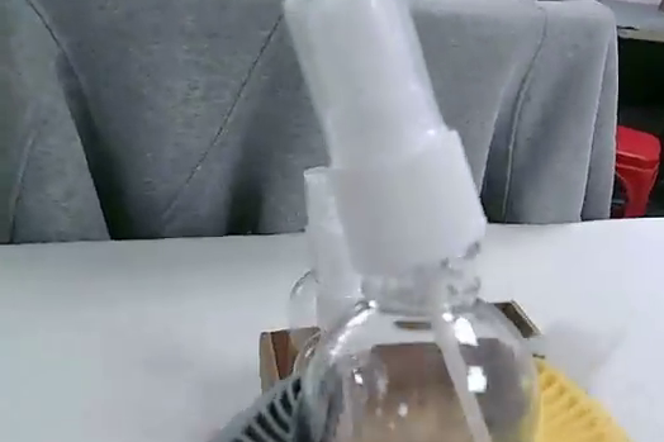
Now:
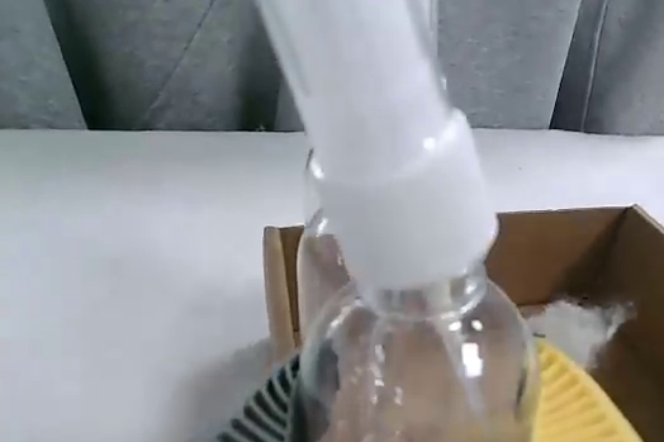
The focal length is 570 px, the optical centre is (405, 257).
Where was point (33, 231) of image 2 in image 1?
[82, 331]
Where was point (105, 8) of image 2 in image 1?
[128, 151]
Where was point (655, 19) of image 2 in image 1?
[554, 137]
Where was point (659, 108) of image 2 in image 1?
[563, 200]
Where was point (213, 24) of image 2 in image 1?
[212, 161]
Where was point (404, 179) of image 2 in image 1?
moved
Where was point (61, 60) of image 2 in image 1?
[93, 191]
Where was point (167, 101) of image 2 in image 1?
[175, 215]
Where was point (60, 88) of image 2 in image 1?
[91, 211]
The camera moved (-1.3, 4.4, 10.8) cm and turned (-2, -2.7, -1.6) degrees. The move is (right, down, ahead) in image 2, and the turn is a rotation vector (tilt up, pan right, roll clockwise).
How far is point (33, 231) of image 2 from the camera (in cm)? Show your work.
Same point in image 1: (82, 331)
Lens distortion: small
Corrected for the turn = (82, 331) rotated by (2, 2.7, 1.6) degrees = (116, 301)
Shift in x = 116 − 33 = 83 px
Pixels from centre = 116 − 405 = -289 px
Depth = (focal length × move right − pixels from centre × move ahead) ÷ shift = (570 × (-1.3) − (-289) × 10.8) ÷ 83 = (-741 − (-3121.2)) ÷ 83 = 2380.2 ÷ 83 = 28.7 cm
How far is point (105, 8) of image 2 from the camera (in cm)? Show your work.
Same point in image 1: (128, 151)
Lens distortion: small
Corrected for the turn = (128, 151) rotated by (2, 2.7, 1.6) degrees = (162, 126)
Shift in y = 126 − 8 = 118 px
Pixels from centre = 126 − 257 = -131 px
Depth = (focal length × move down − pixels from centre × move ahead) ÷ shift = (570 × 4.4 − (-131) × 10.8) ÷ 118 = (2508 − (-1414.8)) ÷ 118 = 3922.8 ÷ 118 = 33.2 cm
